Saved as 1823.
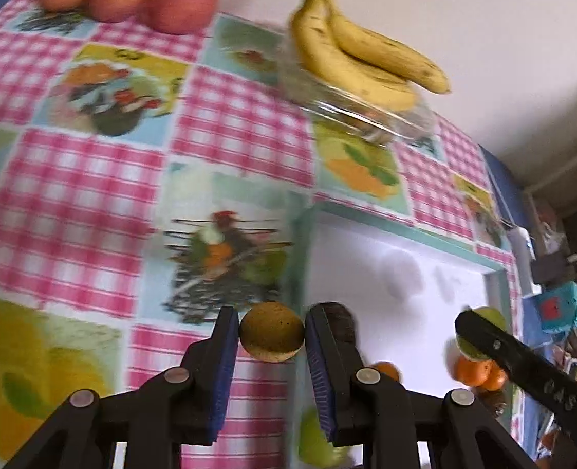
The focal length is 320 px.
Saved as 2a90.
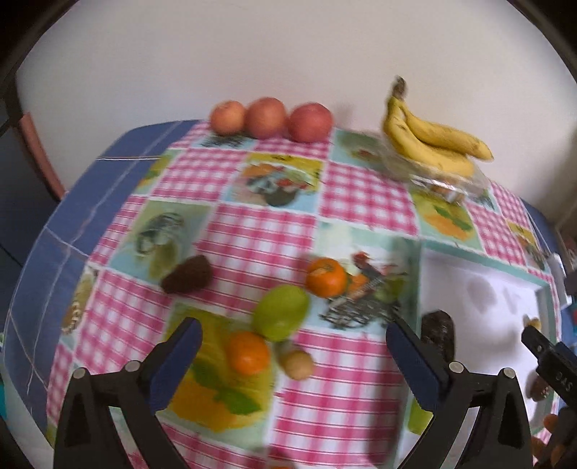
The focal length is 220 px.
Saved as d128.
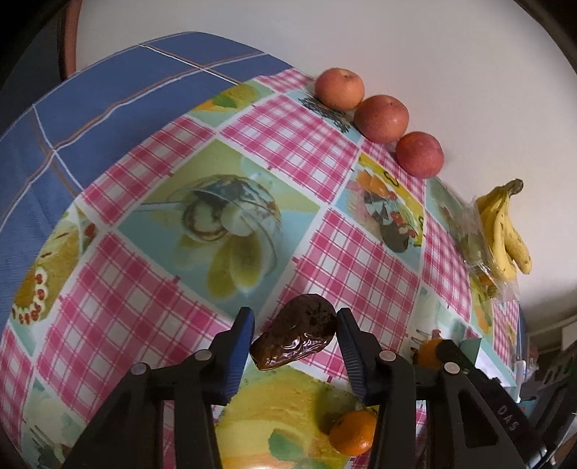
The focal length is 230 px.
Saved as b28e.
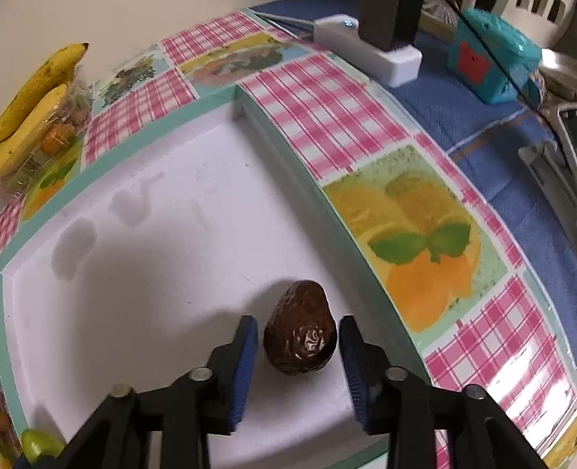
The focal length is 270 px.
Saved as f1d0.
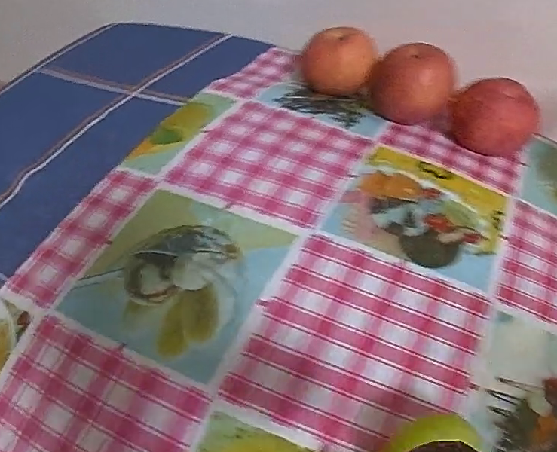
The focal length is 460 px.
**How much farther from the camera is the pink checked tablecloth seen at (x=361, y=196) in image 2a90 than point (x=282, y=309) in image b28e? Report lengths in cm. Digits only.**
14.6

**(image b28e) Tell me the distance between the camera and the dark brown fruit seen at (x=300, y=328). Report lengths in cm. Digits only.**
10.6

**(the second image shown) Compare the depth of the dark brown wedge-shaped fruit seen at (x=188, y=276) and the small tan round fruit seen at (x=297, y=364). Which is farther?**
dark brown wedge-shaped fruit

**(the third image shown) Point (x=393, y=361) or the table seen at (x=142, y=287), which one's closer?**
point (x=393, y=361)

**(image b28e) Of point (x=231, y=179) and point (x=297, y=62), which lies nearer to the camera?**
point (x=231, y=179)

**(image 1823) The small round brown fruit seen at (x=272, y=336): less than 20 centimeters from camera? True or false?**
true

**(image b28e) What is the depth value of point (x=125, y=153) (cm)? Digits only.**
16.9

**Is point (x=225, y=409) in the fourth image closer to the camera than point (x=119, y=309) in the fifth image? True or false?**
true

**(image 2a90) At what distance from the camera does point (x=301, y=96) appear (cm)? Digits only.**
34.6

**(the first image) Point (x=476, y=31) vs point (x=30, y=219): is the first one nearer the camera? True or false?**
false

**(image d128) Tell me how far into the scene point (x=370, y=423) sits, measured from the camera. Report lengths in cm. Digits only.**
9.6

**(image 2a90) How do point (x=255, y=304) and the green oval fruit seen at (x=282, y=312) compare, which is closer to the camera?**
green oval fruit seen at (x=282, y=312)

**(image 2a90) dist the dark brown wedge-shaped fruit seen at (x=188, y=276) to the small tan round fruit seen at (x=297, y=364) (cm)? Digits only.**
11.9

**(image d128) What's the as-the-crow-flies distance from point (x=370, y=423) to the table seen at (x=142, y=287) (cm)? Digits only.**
16.6

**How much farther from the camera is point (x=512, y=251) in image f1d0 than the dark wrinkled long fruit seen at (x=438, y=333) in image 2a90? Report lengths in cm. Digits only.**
14.2

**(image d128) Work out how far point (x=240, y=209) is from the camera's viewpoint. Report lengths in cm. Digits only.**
16.1

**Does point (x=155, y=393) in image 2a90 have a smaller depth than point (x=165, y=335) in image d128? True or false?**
true

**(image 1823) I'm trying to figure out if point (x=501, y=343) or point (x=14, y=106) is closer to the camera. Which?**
point (x=501, y=343)

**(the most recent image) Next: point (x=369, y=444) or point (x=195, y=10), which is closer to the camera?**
point (x=369, y=444)

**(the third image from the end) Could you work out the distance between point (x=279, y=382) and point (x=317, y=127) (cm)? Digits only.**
25.4

